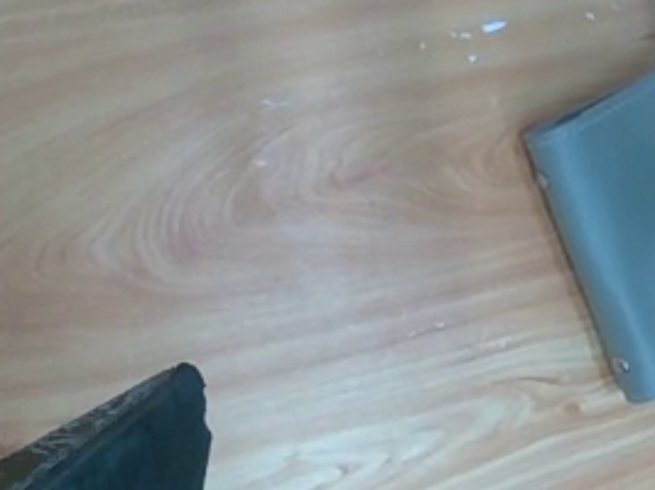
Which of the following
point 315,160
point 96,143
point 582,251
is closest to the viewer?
point 96,143

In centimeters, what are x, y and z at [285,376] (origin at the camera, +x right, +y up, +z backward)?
(-1.2, -4.1, -33.5)

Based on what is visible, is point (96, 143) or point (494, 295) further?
point (494, 295)

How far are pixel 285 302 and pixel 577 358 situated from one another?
0.364 ft

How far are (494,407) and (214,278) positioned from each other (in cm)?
10.7

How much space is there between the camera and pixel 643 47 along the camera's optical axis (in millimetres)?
368

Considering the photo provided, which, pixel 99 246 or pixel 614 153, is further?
pixel 614 153

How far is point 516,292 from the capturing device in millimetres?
360

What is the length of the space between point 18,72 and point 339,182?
0.313 feet

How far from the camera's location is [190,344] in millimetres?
324

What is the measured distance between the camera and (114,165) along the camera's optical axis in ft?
1.021

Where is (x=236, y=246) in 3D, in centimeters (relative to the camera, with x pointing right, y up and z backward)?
(-2.5, -0.1, -32.5)

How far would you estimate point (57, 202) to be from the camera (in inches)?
12.11

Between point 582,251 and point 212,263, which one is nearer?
point 212,263

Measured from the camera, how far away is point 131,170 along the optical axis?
31.3 cm

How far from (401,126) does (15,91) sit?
112 millimetres

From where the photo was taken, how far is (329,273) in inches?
13.23

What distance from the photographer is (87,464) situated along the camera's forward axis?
0.366ft

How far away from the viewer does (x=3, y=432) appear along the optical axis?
1.011 feet

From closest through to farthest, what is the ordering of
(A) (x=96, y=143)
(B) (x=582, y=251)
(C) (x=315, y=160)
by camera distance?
(A) (x=96, y=143) < (C) (x=315, y=160) < (B) (x=582, y=251)

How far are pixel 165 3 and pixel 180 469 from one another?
197 millimetres

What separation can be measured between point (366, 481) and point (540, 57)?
153mm

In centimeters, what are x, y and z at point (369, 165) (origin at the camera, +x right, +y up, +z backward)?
(1.4, 2.5, -33.7)
